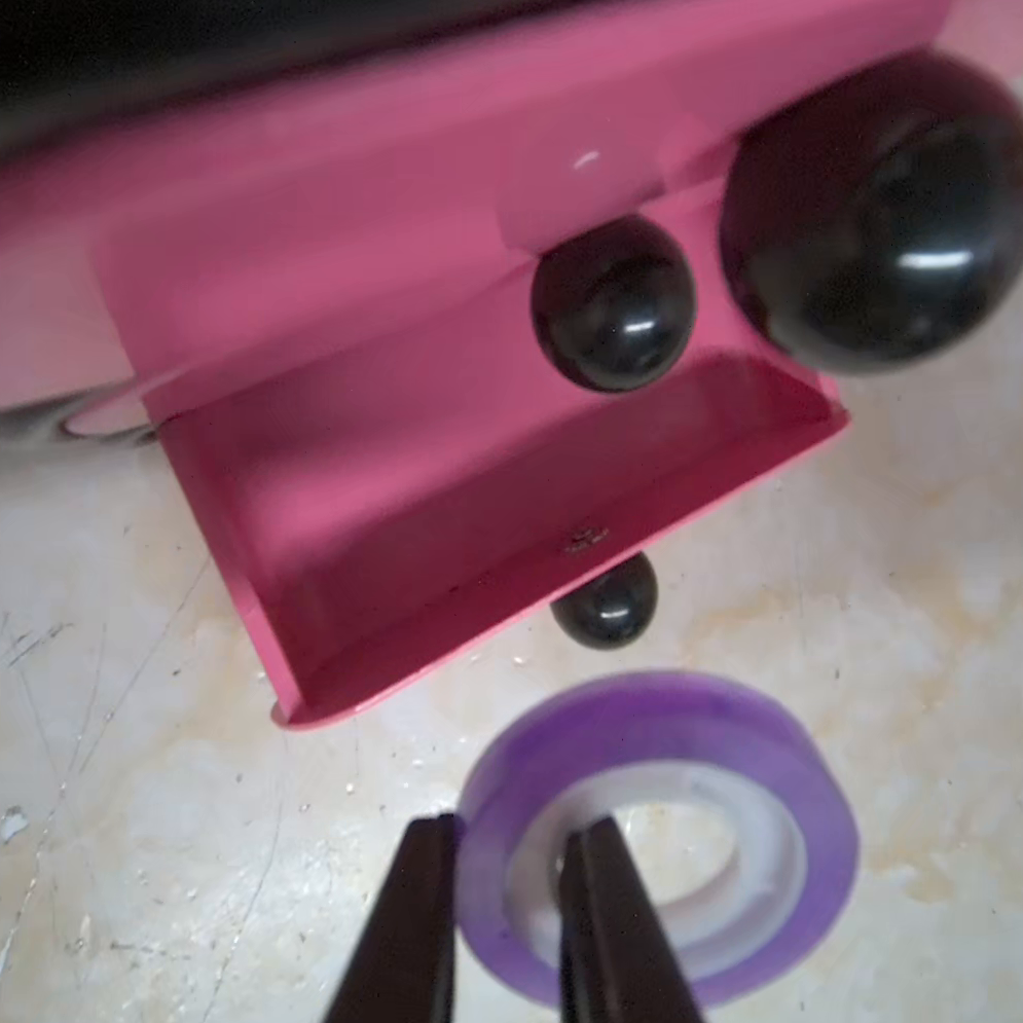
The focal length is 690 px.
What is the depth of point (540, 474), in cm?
21.0
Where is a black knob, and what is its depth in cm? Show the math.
Pixel: (881, 207)
Endpoints: (826, 86), (943, 348)
Size in pixels = sqrt((943 - 826)^2 + (348 - 86)^2) = 287 px
Real size ≈ 2.6 cm
Depth = focal length * real size / size in pixels = 690 * 2.6 / 287 = 6.3 cm
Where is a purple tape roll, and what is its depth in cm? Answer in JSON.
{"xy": [634, 738], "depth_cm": 8.3}
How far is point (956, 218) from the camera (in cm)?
6.1
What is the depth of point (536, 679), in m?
0.222
